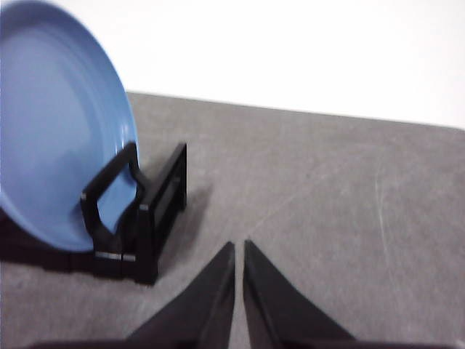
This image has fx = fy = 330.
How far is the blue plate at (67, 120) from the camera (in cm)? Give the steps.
Real size ~ 19.7 cm
Edges: (68, 14), (68, 250)
Size in pixels = 250 - 14 = 236 px
Depth = focal length * real size / size in pixels = 330 * 19.7 / 236 = 27.5 cm
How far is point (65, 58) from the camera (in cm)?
29.7
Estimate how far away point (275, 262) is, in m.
0.308
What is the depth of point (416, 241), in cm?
35.4
